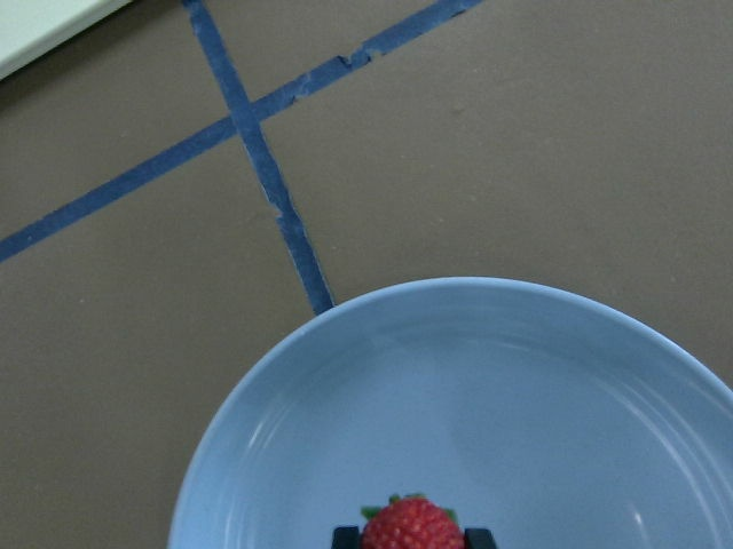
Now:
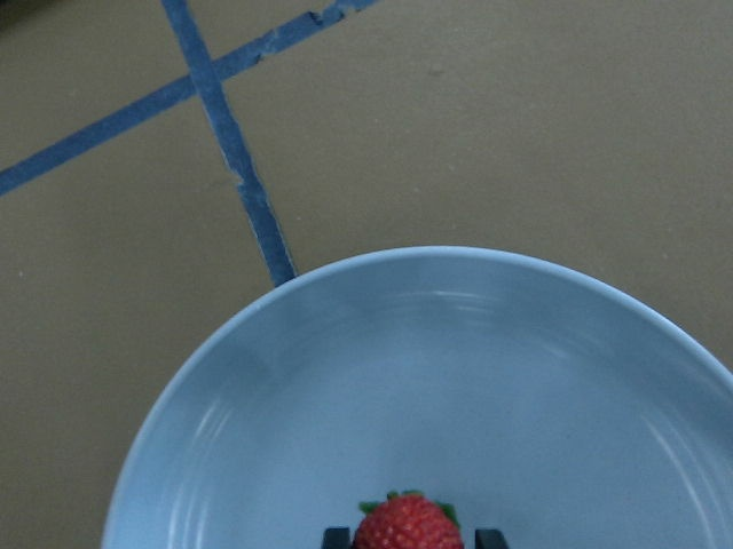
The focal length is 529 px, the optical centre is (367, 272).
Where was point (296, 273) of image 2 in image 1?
[332, 299]
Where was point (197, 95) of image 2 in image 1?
[238, 135]
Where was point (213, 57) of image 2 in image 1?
[251, 100]
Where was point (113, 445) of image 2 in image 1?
[171, 455]
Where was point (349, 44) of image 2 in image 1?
[376, 85]
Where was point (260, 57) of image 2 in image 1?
[295, 99]
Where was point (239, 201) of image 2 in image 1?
[279, 233]
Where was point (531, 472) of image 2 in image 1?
[552, 480]
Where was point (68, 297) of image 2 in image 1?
[125, 322]
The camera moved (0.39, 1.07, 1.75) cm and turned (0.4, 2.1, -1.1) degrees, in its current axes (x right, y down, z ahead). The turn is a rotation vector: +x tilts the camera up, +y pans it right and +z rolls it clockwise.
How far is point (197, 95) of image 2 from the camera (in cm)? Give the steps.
Match in image 1: (238, 135)
Lens distortion: small
Corrected for the turn = (238, 135) rotated by (-0.4, -2.1, 1.1) degrees = (220, 135)
Shift in y = 135 - 95 = 40 px
Pixels from centre = 135 - 272 = -137 px
Depth = (focal length · move down - pixels from centre · move ahead) / shift = (529 · 1.07 - (-137) · 1.75) / 40 = (566.03 - (-239.75)) / 40 = 805.78 / 40 = 20.1 cm
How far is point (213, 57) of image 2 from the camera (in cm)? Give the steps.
Match in image 1: (251, 100)
Lens distortion: small
Corrected for the turn = (251, 100) rotated by (-0.4, -2.1, 1.1) degrees = (234, 100)
Shift in y = 100 - 57 = 43 px
Pixels from centre = 100 - 272 = -172 px
Depth = (focal length · move down - pixels from centre · move ahead) / shift = (529 · 1.07 - (-172) · 1.75) / 43 = (566.03 - (-301)) / 43 = 867.03 / 43 = 20.2 cm
